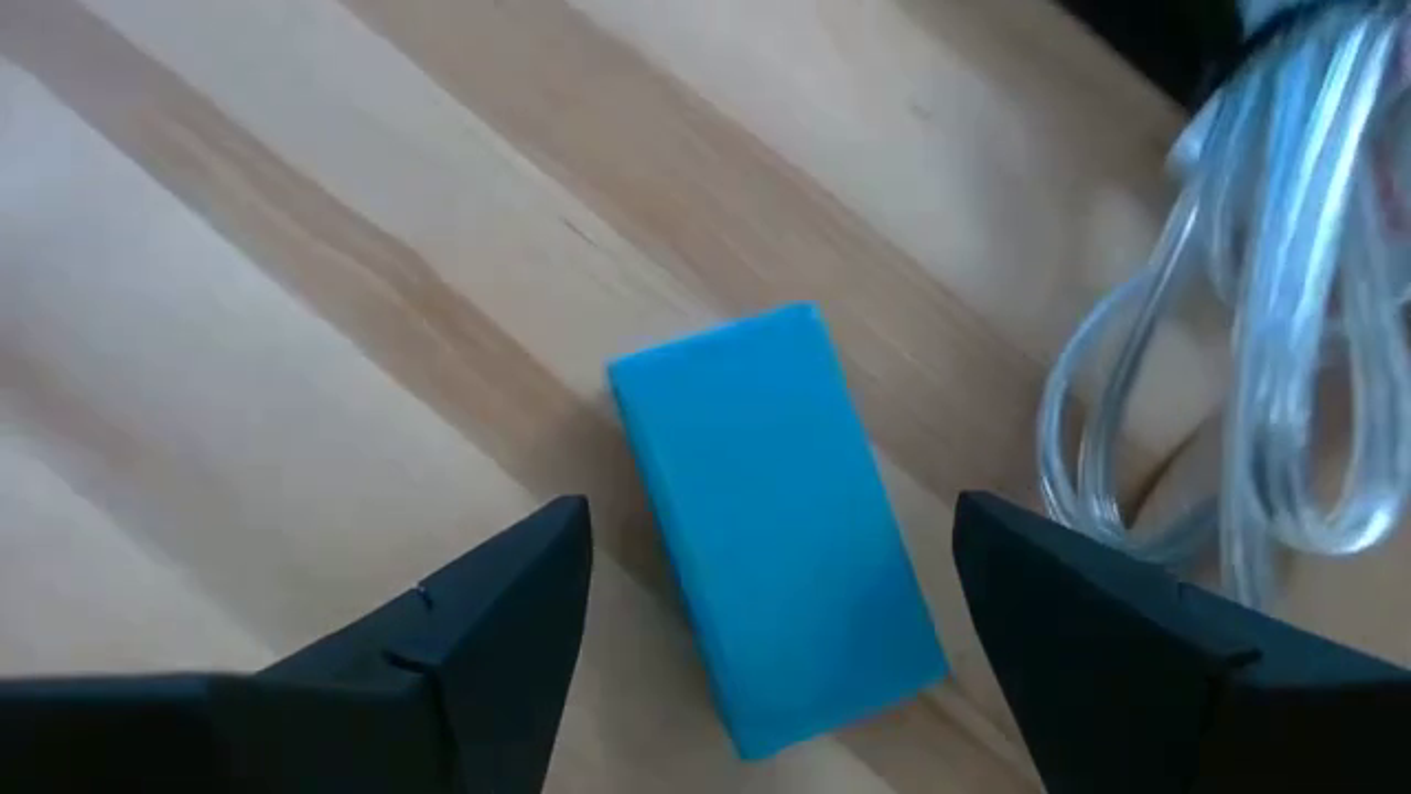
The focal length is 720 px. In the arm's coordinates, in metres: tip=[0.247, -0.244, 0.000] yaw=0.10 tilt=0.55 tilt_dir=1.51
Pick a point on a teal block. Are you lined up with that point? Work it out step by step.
Teal block: at (770, 530)
Going straight down, the gripper lands at: (789, 517)
Error right in the picture ≈ -0.004 m
Error up in the picture ≈ -0.002 m
Picture right, in the arm's axes = (cos(yaw), sin(yaw)) = (cos(0.10), sin(0.10)) = (0.995, 0.100)
Picture up, in the arm's axes = (-sin(yaw), cos(yaw)) = (-0.100, 0.995)
Move = error right × picture right + error up × picture up = -0.004 × (0.995, 0.100) + (-0.002) × (-0.100, 0.995) = (-0.004, -0.002) m
New position = tip + move = (0.247, -0.244) + (-0.004, -0.002) = (0.243, -0.246) m
Distance to move = √((-0.004)² + (-0.002)²) = 0.004 m
Lined up (within 0.02 m)? 0.004 < 0.02, so yes
